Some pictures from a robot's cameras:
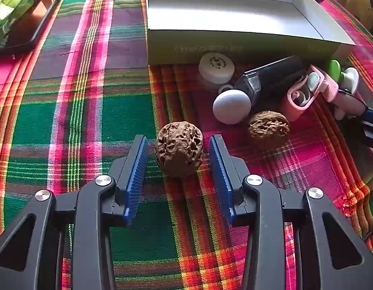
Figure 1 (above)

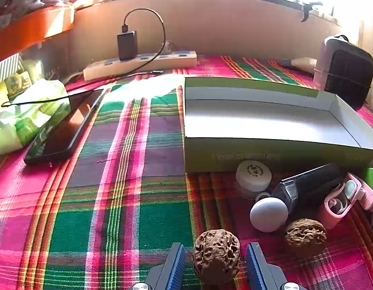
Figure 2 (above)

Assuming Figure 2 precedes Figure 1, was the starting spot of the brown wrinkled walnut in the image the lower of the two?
yes
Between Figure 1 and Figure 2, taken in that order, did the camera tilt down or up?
up
